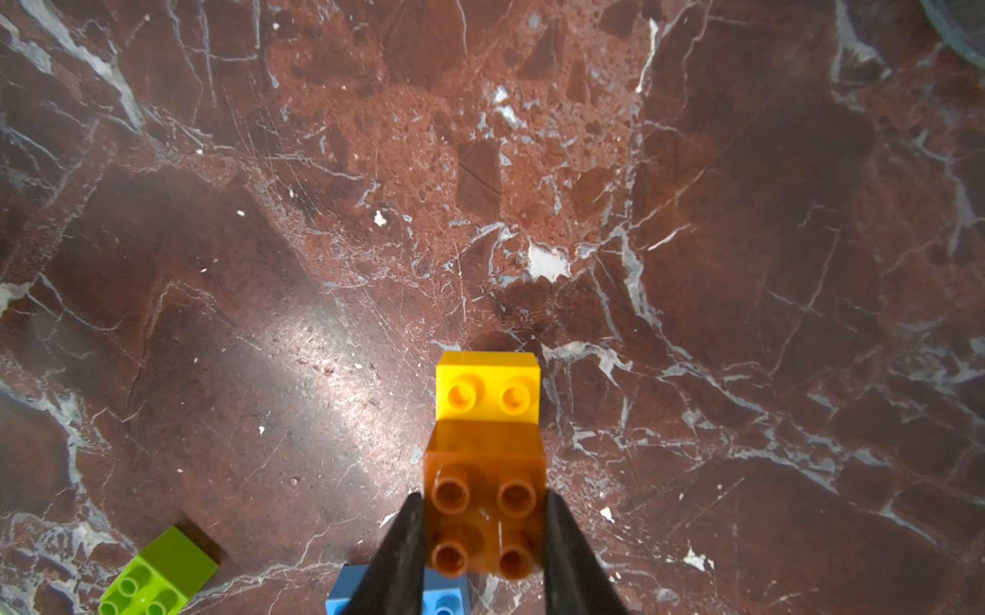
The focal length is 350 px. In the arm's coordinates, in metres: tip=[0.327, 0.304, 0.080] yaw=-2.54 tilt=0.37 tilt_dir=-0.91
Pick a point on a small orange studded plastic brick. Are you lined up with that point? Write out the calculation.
Small orange studded plastic brick: at (484, 459)
Spot straight below the gripper: (483, 507)
Error right in the image: about 0.000 m
Error up in the image: about 0.016 m
Image right, in the arm's axes = (cos(yaw), sin(yaw)) = (cos(-2.54), sin(-2.54)) = (-0.824, -0.566)
Image up, in the arm's axes = (-sin(yaw), cos(yaw)) = (0.566, -0.824)
Move = error right * image right + error up * image up = 0.000 * (-0.824, -0.566) + 0.016 * (0.566, -0.824) = (0.009, -0.013) m
Goal = tip + move = (0.327, 0.304) + (0.009, -0.013) = (0.336, 0.291) m
Distance to move = sqrt(0.009^2 + (-0.013)^2) = 0.016 m
Lined up (within 0.02 m)? 0.016 < 0.02, so yes
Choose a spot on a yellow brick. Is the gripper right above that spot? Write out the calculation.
Yellow brick: at (487, 387)
Spot straight below the gripper: (483, 507)
Error right in the image: about 0.000 m
Error up in the image: about 0.028 m
Image right, in the arm's axes = (cos(yaw), sin(yaw)) = (cos(-2.54), sin(-2.54)) = (-0.824, -0.566)
Image up, in the arm's axes = (-sin(yaw), cos(yaw)) = (0.566, -0.824)
Move = error right * image right + error up * image up = 0.000 * (-0.824, -0.566) + 0.028 * (0.566, -0.824) = (0.016, -0.023) m
Goal = tip + move = (0.327, 0.304) + (0.016, -0.023) = (0.343, 0.281) m
Distance to move = sqrt(0.016^2 + (-0.023)^2) = 0.028 m
Lined up (within 0.02 m)? 0.028 >= 0.02, so no
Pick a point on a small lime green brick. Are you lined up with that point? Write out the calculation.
Small lime green brick: at (169, 571)
Spot straight below the gripper: (483, 507)
Error right in the image: about -0.152 m
Error up in the image: about -0.073 m
Image right, in the arm's axes = (cos(yaw), sin(yaw)) = (cos(-2.54), sin(-2.54)) = (-0.824, -0.566)
Image up, in the arm's axes = (-sin(yaw), cos(yaw)) = (0.566, -0.824)
Move = error right * image right + error up * image up = -0.152 * (-0.824, -0.566) + (-0.073) * (0.566, -0.824) = (0.084, 0.146) m
Goal = tip + move = (0.327, 0.304) + (0.084, 0.146) = (0.411, 0.450) m
Distance to move = sqrt(0.084^2 + 0.146^2) = 0.168 m
Lined up (within 0.02 m)? 0.168 >= 0.02, so no
